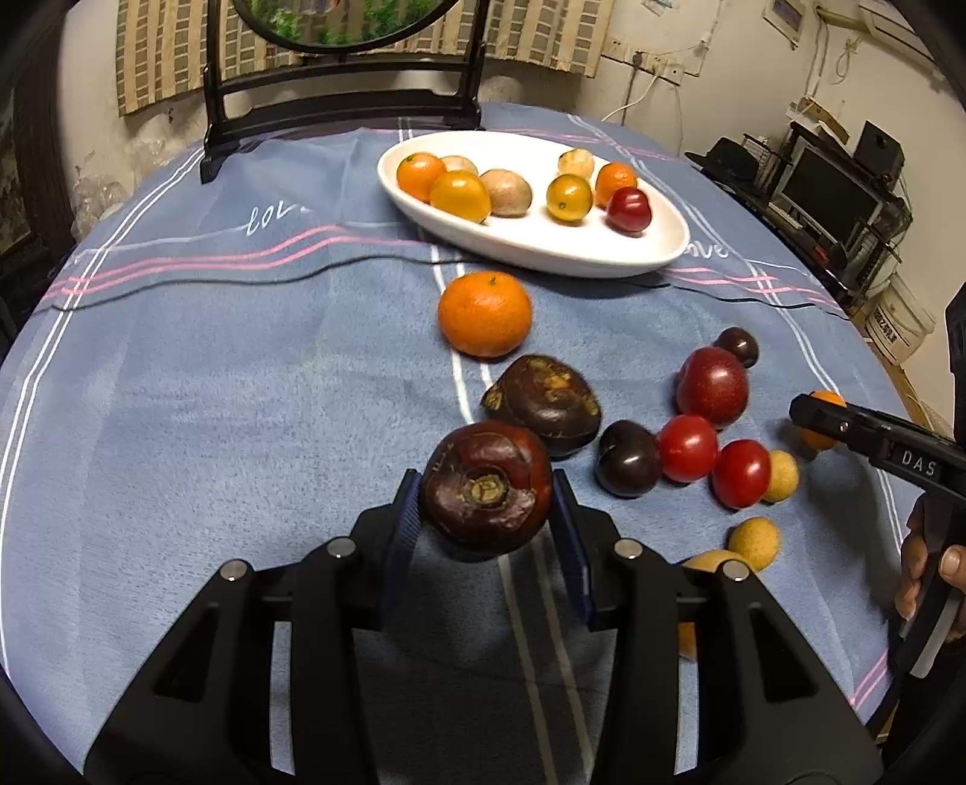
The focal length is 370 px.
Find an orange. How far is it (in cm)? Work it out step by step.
Position in the image: (484, 311)
Edge pixels: (438, 314), (531, 314)
Size in the image = 531 − 438 = 93 px
True size ≈ 4.3 cm
Distance from the camera = focal length × true size / size in the image = 370 × 4.3 / 93 = 17.1 cm
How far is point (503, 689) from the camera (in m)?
0.09
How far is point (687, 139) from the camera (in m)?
1.03
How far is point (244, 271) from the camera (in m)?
0.19
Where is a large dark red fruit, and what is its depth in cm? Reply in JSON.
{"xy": [712, 380], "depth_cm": 15.0}
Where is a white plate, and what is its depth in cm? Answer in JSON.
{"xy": [498, 243], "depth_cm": 18.7}
